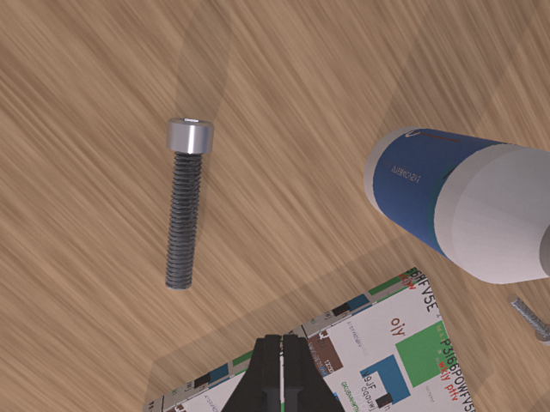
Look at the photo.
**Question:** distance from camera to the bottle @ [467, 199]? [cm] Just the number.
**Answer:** 17.1

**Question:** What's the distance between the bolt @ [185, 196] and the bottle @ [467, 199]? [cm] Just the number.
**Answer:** 14.0

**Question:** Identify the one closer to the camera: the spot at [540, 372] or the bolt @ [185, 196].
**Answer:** bolt @ [185, 196]

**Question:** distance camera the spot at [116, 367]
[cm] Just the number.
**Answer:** 27.1

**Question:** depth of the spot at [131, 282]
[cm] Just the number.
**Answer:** 25.8

